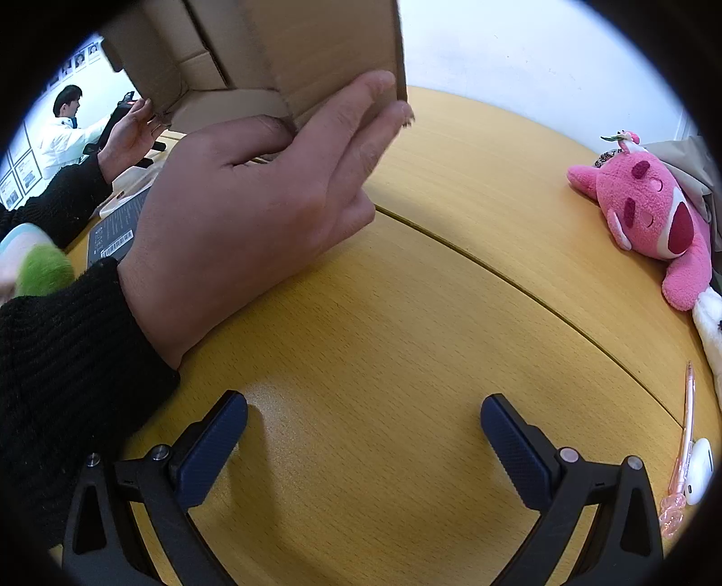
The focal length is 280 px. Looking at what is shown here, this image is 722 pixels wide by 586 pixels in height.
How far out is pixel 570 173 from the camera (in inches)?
9.80

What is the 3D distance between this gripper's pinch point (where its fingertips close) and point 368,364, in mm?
15

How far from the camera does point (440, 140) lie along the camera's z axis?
307 millimetres

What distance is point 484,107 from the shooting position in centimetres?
55.6

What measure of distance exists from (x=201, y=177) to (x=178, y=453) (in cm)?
9.2

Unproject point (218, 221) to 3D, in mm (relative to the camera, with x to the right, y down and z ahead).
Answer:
(-50, -31, 83)

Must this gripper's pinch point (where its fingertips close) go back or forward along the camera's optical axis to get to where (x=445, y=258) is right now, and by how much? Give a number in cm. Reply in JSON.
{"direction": "forward", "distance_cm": 3.5}

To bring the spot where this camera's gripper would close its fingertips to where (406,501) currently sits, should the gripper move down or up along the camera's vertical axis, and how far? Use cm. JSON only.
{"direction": "down", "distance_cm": 3.6}

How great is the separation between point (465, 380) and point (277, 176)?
0.377 ft

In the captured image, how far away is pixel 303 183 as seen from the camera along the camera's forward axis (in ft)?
0.302

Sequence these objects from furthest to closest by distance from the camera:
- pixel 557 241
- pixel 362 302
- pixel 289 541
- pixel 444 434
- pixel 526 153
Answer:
pixel 526 153
pixel 557 241
pixel 362 302
pixel 444 434
pixel 289 541

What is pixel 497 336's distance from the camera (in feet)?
0.428

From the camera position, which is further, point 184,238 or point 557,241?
point 557,241

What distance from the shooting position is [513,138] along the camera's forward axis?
0.367 meters

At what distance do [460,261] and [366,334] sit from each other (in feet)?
0.259

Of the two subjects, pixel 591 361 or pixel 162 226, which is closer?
pixel 162 226

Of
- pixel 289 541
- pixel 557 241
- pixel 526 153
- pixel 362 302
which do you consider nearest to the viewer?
pixel 289 541

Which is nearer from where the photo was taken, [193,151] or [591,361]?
[193,151]

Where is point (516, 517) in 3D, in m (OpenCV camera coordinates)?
(0.063, 0.085, 0.077)

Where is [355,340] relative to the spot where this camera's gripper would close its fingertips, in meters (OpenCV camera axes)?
(-0.005, -0.023, 0.001)

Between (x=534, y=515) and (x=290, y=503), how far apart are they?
0.334 feet

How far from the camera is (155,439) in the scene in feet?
0.311

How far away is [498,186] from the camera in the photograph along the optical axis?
23.1 centimetres

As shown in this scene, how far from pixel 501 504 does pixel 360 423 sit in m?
0.070

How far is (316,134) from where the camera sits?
0.293 feet

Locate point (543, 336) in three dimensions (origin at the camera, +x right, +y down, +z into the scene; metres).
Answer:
(0.100, 0.014, 0.129)

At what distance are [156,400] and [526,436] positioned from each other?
0.149 metres
